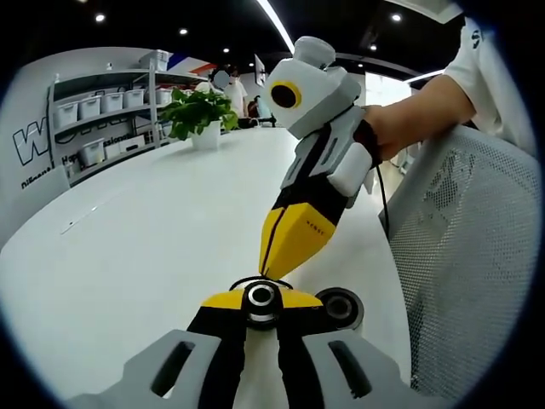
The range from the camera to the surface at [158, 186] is 14.8 inches.
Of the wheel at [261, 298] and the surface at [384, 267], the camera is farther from the surface at [384, 267].
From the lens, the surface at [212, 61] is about 129.8 inches away.
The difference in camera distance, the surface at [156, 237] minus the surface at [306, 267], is 1.5 inches.
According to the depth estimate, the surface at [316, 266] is 6.7 inches from the camera.
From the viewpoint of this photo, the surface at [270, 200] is 11.7 inches away.
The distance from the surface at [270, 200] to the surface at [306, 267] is 5.9 inches.
